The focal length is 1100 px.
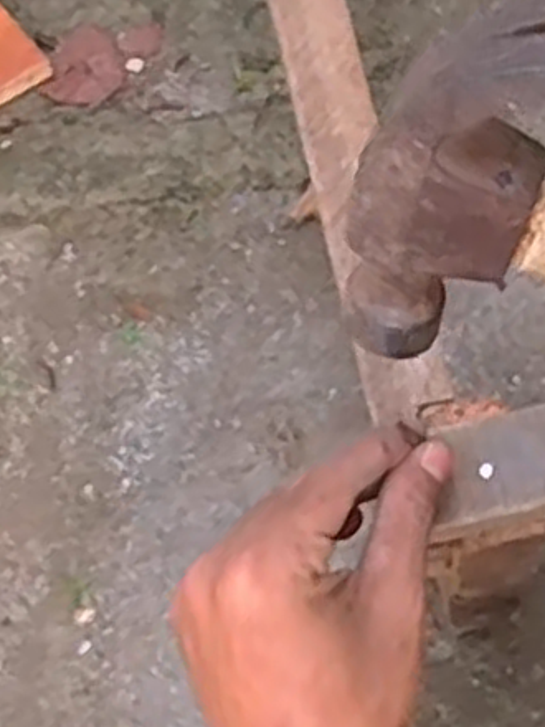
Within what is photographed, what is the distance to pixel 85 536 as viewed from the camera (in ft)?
2.36

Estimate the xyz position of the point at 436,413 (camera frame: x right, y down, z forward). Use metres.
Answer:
(0.067, 0.021, 0.447)

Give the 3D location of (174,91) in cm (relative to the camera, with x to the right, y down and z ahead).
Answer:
(-7.2, -20.1, 81.1)

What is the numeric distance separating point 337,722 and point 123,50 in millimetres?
618

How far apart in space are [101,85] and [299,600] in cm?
57.8

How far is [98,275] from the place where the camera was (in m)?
0.77

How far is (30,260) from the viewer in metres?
0.78

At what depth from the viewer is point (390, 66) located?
78.5 cm

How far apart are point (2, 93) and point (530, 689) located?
548 mm

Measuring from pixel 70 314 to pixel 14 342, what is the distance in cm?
4.2

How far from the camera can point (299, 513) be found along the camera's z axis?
33.8 cm

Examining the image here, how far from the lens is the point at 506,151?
0.27 meters

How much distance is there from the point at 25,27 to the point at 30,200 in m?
0.16

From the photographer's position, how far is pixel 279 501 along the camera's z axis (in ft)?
1.17

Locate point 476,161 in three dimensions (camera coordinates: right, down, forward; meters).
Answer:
(0.051, -0.051, 0.271)

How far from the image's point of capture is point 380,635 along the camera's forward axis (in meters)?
0.34

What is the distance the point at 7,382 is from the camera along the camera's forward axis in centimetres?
76.0
